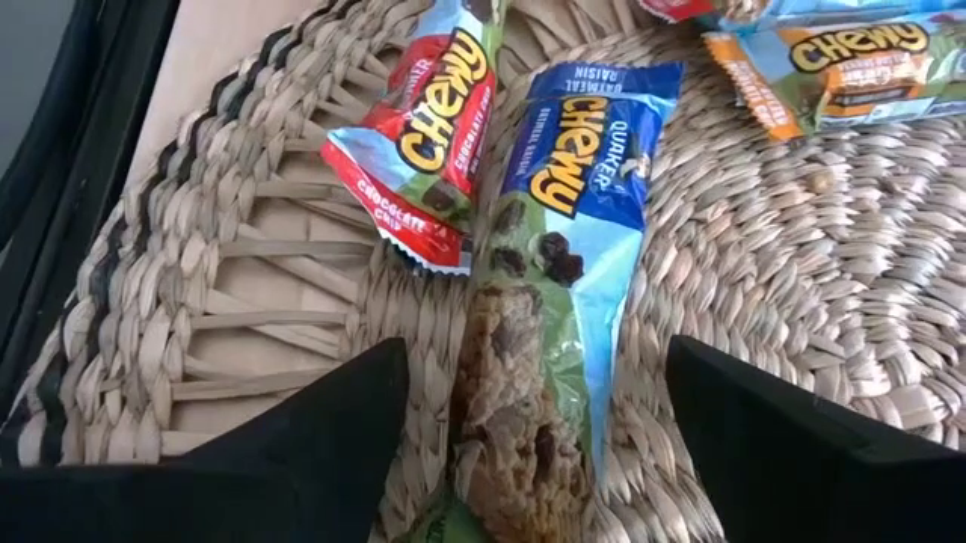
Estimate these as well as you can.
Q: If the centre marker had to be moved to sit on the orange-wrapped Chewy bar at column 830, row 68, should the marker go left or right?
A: Right.
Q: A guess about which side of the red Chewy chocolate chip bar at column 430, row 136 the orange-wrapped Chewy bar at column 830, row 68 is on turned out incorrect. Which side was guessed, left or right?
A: Left.
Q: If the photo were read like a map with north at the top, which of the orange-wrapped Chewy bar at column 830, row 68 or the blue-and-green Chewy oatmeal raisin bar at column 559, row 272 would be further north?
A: The orange-wrapped Chewy bar.
